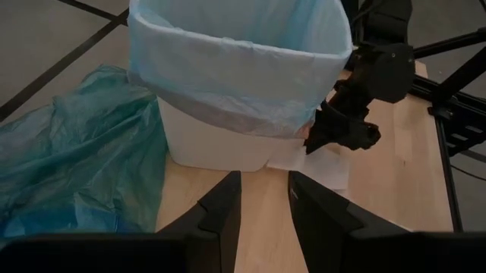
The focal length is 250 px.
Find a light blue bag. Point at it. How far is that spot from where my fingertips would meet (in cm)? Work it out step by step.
Where the fingertips would meet: pixel (267, 181), depth ~ 11.0 cm
Light blue bag: pixel (240, 60), depth ~ 21.3 cm
Ahead = object depth - fingertip depth = 21.3 - 11.0 = 10.3 cm
Right of the fingertips ~ -1.4 cm
Down from the fingertips ~ -8.7 cm
Total distance = sqrt(ahead**2 + right**2 + down**2) = sqrt(10.3**2 + (-1.4)**2 + (-8.7)**2) = 13.6 cm
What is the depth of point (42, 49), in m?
1.564
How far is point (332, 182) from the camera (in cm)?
48.5
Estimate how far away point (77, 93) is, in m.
0.424
